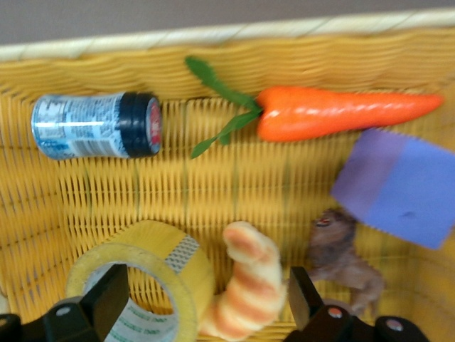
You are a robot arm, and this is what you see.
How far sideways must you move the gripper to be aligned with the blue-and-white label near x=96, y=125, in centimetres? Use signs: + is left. +8
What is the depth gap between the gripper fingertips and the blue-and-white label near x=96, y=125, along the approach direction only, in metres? 0.03
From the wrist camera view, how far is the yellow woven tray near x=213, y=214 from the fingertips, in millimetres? 86
